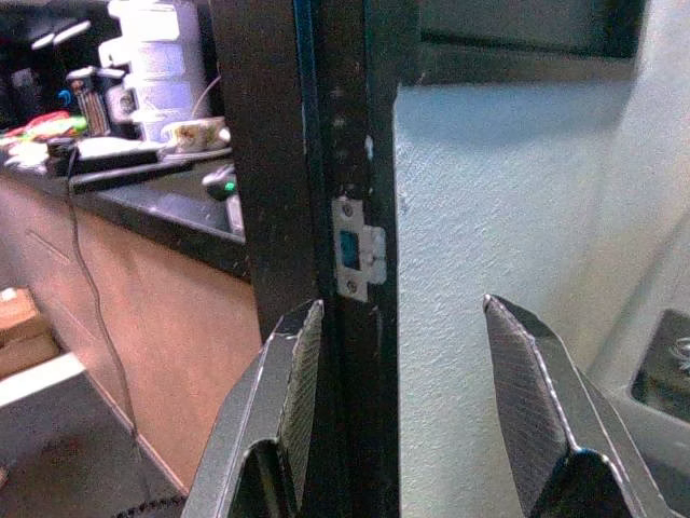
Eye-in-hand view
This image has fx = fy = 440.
**Question:** With point 284,396 as zero, what's the depth of point 308,216, in cm?
**Answer:** 18.9

**Question:** With point 529,486 as zero, what's the depth of point 327,73, in cm?
**Answer:** 15.7

**Question:** Distance to point 615,176 exceeds distance to point 369,314 by how much, in cm?
**Answer:** 38.0

**Question:** Give me the depth of point 622,488. [cm]
**Answer:** 6.0

